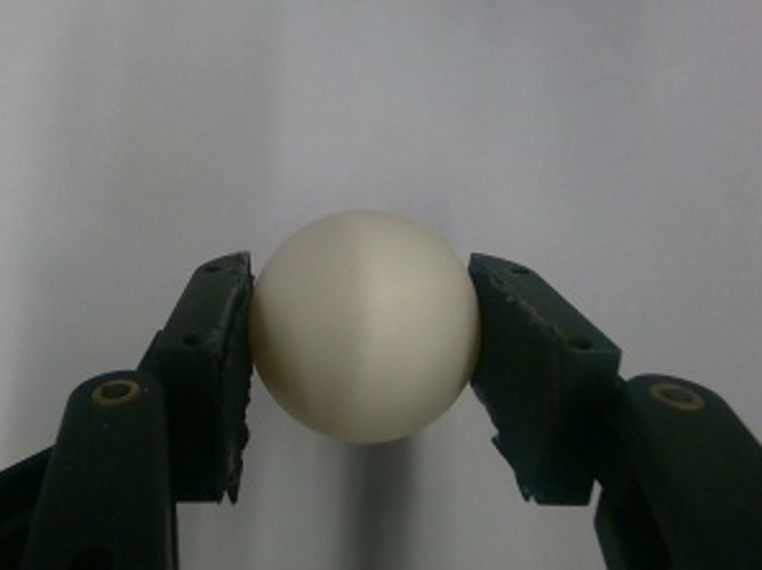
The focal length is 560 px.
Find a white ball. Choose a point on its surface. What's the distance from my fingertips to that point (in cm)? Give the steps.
Where the fingertips would meet: at (359, 300), depth ≈ 11.4 cm
White ball: at (361, 320), depth ≈ 7.5 cm
Ahead = object depth - fingertip depth = 7.5 - 11.4 = -3.9 cm
Right of the fingertips ≈ -0.3 cm
Down from the fingertips ≈ 0.0 cm
Distance = √(ahead² + right² + down²) = √((-3.9)² + (-0.3)² + 0.0²) = 3.9 cm
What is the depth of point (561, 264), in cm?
14.3
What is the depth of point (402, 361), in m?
0.075
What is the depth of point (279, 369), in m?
0.081
